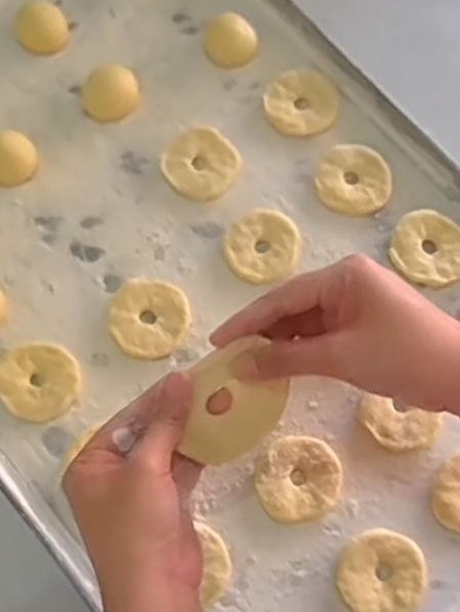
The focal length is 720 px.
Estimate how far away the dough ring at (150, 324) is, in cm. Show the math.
Endpoints: (108, 319), (191, 319)
Actual size ≈ 6.2 cm
Size in pixels = 191 − 108 = 83 px
Distance = focal length × actual size ÷ size in pixels = 720 × 6.2 ÷ 83 = 53.8 cm
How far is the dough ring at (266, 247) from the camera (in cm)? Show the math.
Endpoints: (222, 244), (301, 244)
Actual size ≈ 6.0 cm
Size in pixels = 301 − 222 = 79 px
Distance = focal length × actual size ÷ size in pixels = 720 × 6.0 ÷ 79 = 54.7 cm
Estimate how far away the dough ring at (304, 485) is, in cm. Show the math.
Endpoints: (293, 435), (293, 525)
Actual size ≈ 6.3 cm
Size in pixels = 525 − 435 = 90 px
Distance = focal length × actual size ÷ size in pixels = 720 × 6.3 ÷ 90 = 50.4 cm
